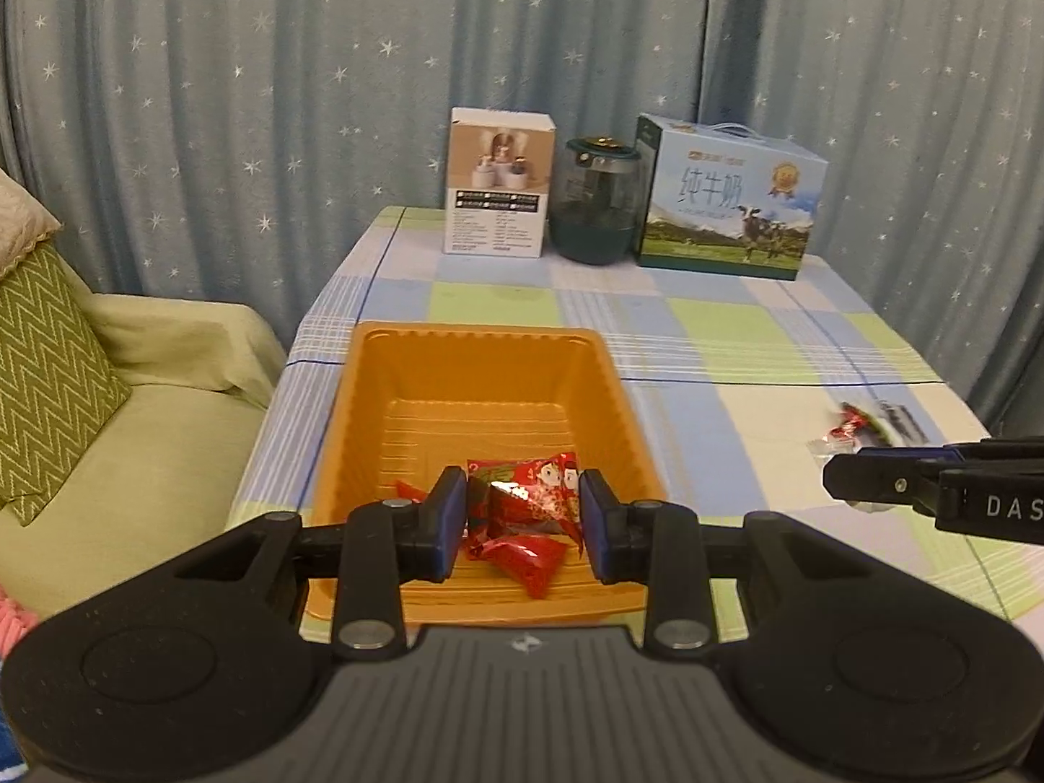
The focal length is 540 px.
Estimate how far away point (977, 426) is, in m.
0.513
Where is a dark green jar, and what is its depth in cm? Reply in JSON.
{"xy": [597, 203], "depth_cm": 71.0}
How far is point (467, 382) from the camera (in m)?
0.473
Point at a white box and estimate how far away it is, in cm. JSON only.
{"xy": [500, 185], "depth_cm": 68.6}
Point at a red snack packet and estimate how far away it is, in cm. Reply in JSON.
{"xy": [540, 478], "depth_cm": 15.0}
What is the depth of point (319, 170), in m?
0.884
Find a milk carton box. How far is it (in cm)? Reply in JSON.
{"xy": [731, 200], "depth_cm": 71.4}
